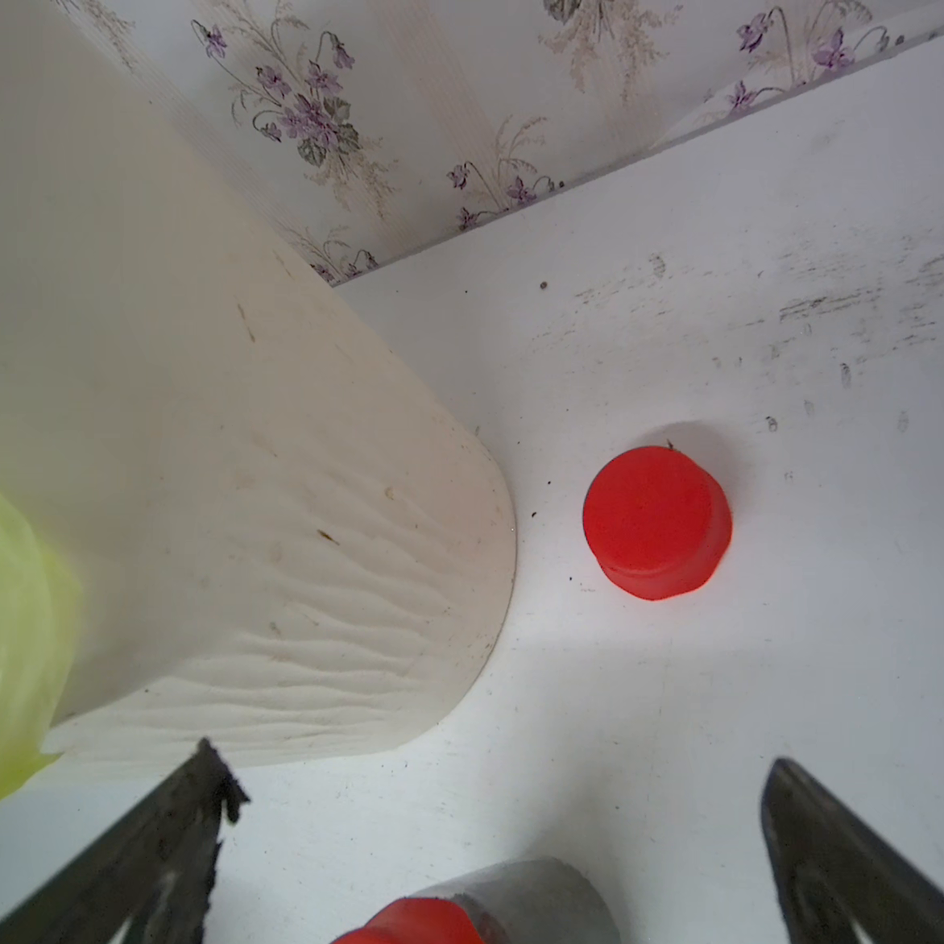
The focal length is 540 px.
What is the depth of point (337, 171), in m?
0.48
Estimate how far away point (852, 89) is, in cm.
32.6
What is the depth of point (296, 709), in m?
0.22
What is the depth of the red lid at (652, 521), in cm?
25.6
